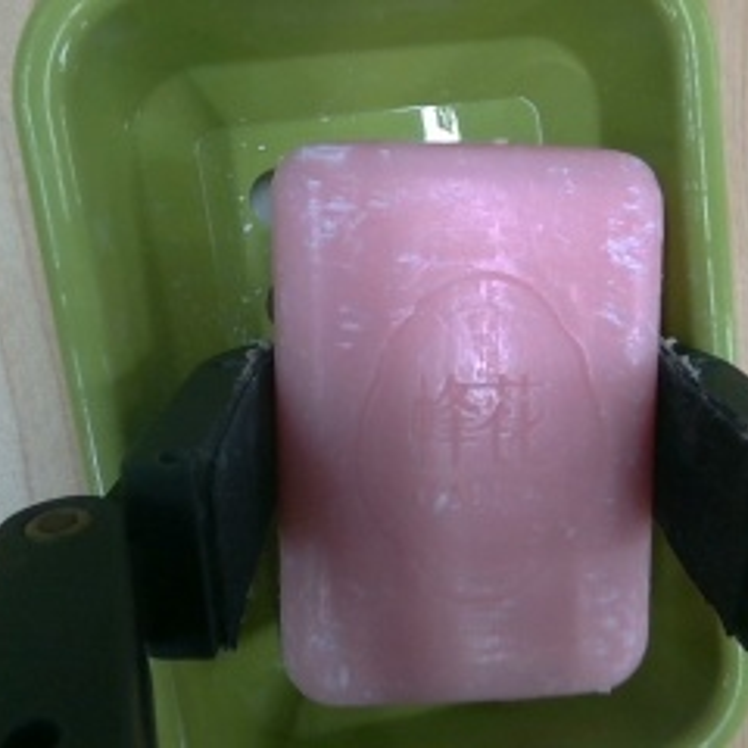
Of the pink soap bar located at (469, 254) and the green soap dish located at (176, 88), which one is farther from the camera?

The green soap dish is more distant.

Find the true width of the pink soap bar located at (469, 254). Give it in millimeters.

I'd put it at 43 millimeters.

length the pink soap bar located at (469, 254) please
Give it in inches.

Somewhere around 2.5 inches.

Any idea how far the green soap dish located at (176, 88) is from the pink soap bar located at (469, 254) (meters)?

Around 0.056 meters, point to point.

